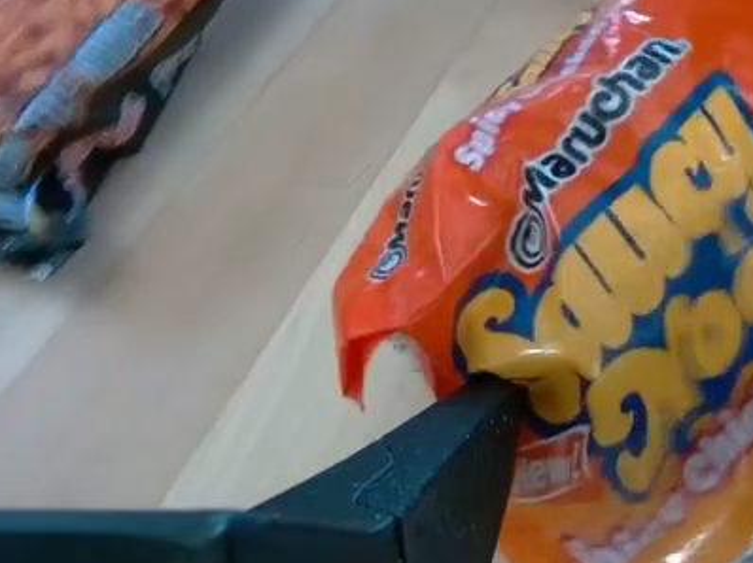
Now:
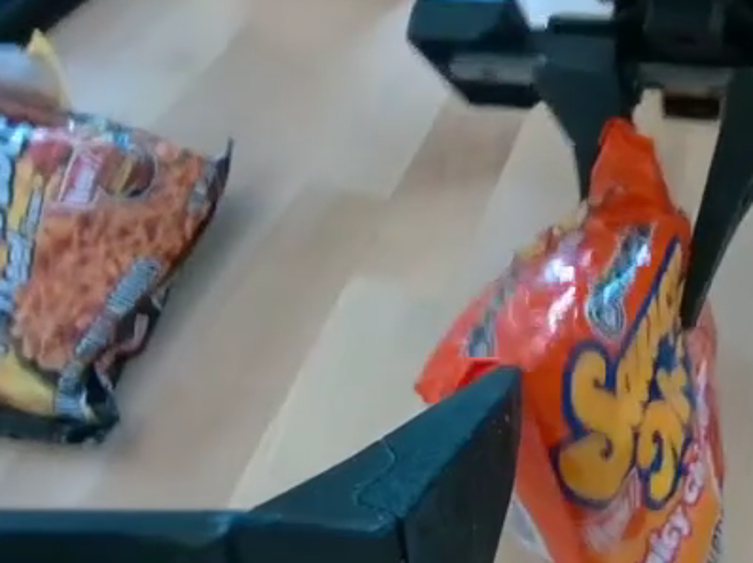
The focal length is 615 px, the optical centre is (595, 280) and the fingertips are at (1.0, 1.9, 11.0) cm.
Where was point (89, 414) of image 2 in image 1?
[39, 226]
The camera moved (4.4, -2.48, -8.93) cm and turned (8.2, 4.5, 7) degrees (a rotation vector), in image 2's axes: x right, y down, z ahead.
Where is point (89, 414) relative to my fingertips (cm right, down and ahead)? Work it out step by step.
In image 1: (39, 226)
Lens distortion: small
Corrected for the turn = (39, 226) rotated by (-8.2, -4.5, -7) degrees = (-56, 390)
Shift in x = -56 - 89 = -145 px
Pixels from centre = -56 - 595 = -651 px
Depth = (focal length · move right - pixels from centre · move ahead) / shift = (615 · 4.4 - (-651) · (-8.93)) / (-145) = (2706 - 5813.43) / (-145) = -3107.43 / (-145) = 21.4 cm
Right of the camera ≈ -17.9 cm
Down from the camera ≈ 4.8 cm
From the fingertips = (right, down, depth) - fingertips = (-17.9, 4.8, 21.4) - (1.0, 1.9, 11.0) = (-18.9, 2.9, 10.4) cm
Would closing now pinch that exact spot? no
